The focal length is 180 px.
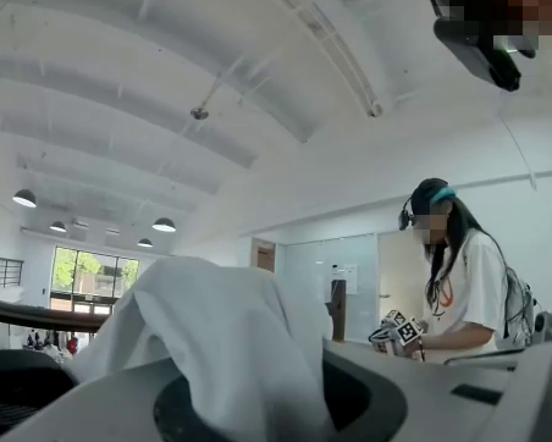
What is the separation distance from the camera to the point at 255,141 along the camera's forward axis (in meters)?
3.52

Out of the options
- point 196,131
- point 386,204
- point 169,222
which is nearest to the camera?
point 386,204

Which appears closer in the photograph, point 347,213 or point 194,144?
point 347,213

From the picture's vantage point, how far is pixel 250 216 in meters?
3.71

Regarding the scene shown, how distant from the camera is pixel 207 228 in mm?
4919

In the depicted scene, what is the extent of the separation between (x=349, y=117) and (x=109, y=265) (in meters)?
8.53

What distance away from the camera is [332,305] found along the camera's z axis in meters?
2.03

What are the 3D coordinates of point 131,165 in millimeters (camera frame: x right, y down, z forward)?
(-3302, -1362, 3567)

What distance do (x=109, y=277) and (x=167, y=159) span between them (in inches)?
213.27

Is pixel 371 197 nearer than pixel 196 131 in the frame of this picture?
Yes

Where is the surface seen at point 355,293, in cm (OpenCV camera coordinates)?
(181.1, 160.5, 373.6)

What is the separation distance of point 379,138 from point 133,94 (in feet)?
12.48

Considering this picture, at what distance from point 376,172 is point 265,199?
6.568 ft

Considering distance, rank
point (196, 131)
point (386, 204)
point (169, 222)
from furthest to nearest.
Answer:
point (169, 222), point (196, 131), point (386, 204)

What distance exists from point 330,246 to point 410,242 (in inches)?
72.65

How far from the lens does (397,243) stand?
136.51 inches

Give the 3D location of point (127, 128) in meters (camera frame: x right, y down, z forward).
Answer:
(-2.847, -1.875, 2.863)

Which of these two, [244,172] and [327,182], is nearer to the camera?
[327,182]

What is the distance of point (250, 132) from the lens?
10.879 ft

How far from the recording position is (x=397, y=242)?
11.395 feet

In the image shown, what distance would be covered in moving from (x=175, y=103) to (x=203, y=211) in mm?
3260

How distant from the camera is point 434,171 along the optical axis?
5.569 ft

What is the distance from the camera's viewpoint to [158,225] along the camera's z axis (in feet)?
12.82
